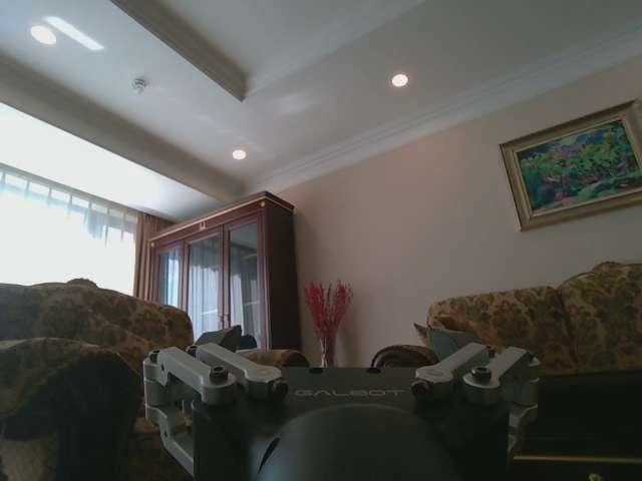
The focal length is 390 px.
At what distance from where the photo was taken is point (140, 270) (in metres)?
3.962

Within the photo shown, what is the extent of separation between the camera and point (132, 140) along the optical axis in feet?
10.353

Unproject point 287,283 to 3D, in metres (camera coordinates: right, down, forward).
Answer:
(-0.233, 0.333, 3.301)

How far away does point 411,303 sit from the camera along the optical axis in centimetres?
283.2

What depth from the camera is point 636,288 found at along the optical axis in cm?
193.7

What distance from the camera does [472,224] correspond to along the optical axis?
2.733 m

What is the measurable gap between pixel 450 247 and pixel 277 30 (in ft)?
6.097

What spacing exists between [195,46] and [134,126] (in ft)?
3.032

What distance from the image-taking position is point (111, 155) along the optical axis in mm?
3068

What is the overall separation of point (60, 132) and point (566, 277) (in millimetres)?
3491

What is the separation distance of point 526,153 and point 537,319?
46.47 inches

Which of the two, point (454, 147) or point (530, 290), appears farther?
point (454, 147)

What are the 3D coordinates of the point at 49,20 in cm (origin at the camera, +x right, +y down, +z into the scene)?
(-147.6, -124.4, 216.6)

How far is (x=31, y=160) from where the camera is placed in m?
3.108

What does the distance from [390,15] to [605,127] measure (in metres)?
1.509

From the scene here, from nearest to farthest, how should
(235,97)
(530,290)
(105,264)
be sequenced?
(530,290) < (235,97) < (105,264)

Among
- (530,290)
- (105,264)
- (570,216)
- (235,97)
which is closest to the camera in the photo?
(530,290)

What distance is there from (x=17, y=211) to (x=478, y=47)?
12.354 feet

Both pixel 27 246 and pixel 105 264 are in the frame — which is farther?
pixel 105 264

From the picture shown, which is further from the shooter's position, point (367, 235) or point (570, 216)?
point (367, 235)

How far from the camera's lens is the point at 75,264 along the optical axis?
350.6cm

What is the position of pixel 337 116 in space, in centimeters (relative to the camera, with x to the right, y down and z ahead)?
(18.1, -102.6, 316.5)

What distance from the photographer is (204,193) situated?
3774mm
